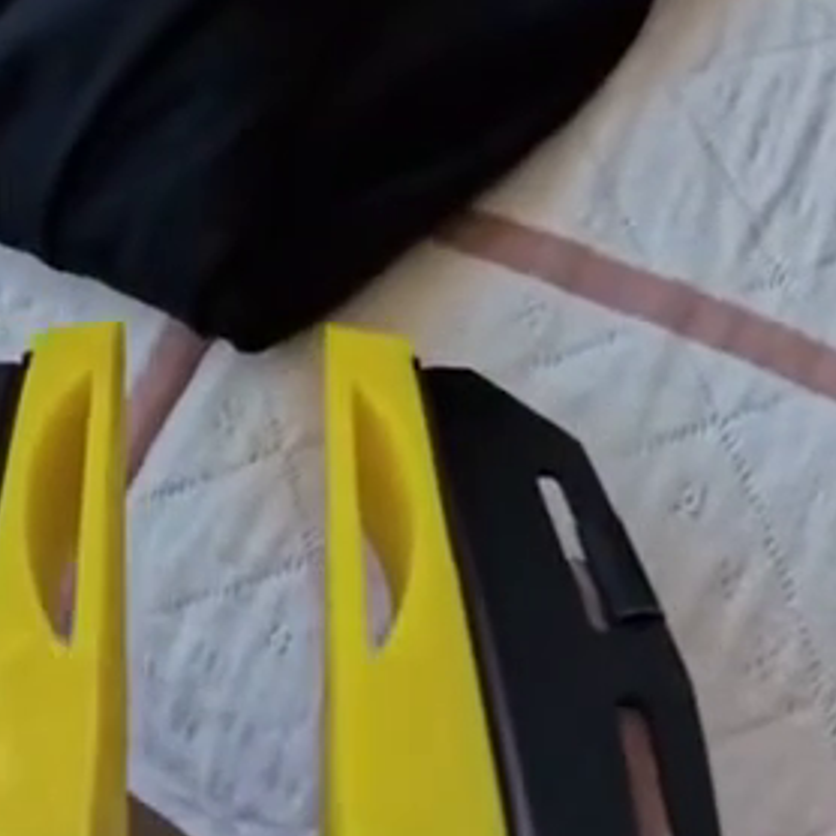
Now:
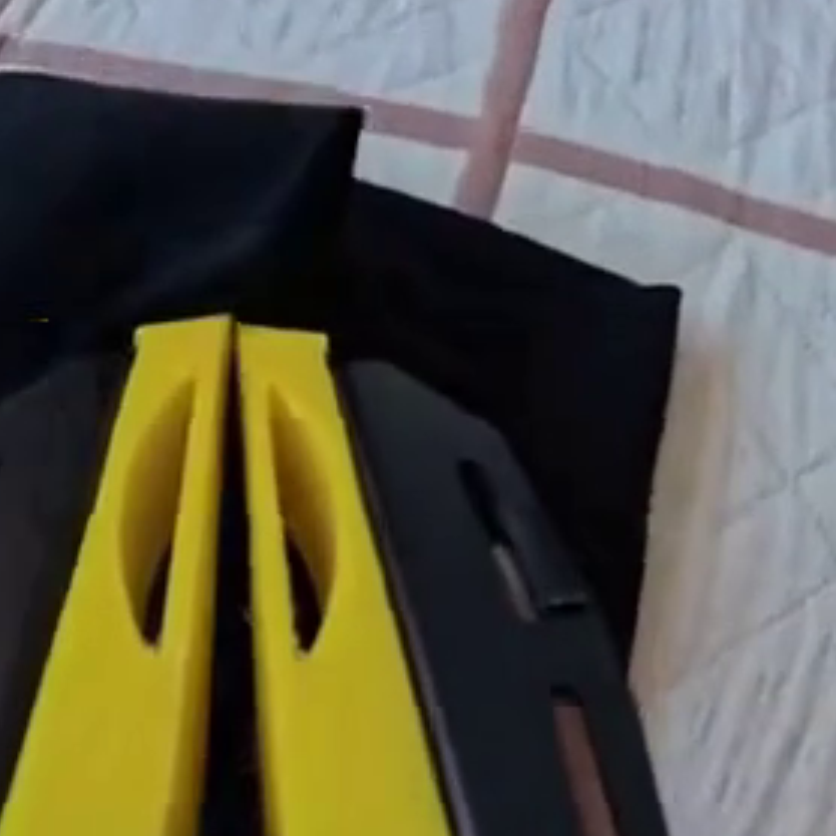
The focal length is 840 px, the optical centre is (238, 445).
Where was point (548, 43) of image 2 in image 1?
out of view
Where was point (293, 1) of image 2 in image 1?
out of view
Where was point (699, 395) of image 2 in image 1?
out of view
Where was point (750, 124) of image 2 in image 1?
out of view
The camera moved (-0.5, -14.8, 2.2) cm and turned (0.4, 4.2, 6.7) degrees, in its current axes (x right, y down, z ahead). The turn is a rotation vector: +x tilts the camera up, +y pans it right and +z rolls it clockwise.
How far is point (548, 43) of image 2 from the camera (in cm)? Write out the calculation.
Match in image 1: out of view, so can't triangulate
Depth: about 21.5 cm
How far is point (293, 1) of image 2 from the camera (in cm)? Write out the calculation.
Match in image 1: out of view, so can't triangulate
Depth: about 23.7 cm
